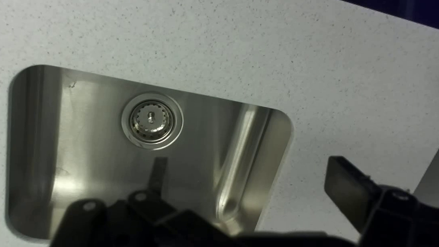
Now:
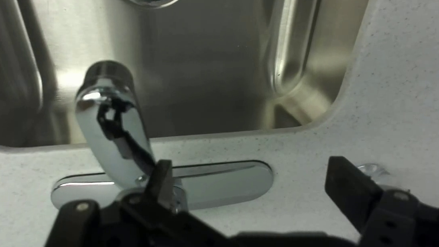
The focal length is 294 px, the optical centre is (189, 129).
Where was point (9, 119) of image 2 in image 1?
[29, 212]
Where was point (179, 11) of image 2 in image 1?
[162, 153]
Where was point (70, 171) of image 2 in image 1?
out of view
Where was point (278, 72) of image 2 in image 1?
[222, 203]
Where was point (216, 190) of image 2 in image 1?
out of view
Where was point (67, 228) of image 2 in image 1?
on the gripper
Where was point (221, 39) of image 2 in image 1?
[187, 175]
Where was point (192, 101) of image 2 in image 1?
hidden
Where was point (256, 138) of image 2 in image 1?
out of view
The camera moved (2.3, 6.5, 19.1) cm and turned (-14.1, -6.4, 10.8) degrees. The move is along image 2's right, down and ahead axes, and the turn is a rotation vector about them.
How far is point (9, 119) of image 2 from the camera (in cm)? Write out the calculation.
Match in image 1: (29, 212)
Lens distortion: small
With the camera's turn undone = (29, 212) rotated by (14.1, 6.4, -10.8) degrees = (85, 158)
Shift in x = 85 - 9 = 76 px
Pixels from centre = 85 - 189 = -104 px
Depth = (focal length × move right - pixels from centre × move ahead) / shift = (294 × 2.3 - (-104) × 19.1) / 76 = (676.2 - (-1986.4)) / 76 = 2662.6 / 76 = 35.0 cm
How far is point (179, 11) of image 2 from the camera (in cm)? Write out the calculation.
Match in image 1: (162, 153)
Lens distortion: small
With the camera's turn undone = (162, 153) rotated by (14.1, 6.4, -10.8) degrees = (193, 82)
Shift in y = 82 - 11 = 71 px
Pixels from centre = 82 - 129 = -47 px
Depth = (focal length × move down - pixels from centre × move ahead) / shift = (294 × 6.5 - (-47) × 19.1) / 71 = (1911 - (-897.7)) / 71 = 2808.7 / 71 = 39.6 cm
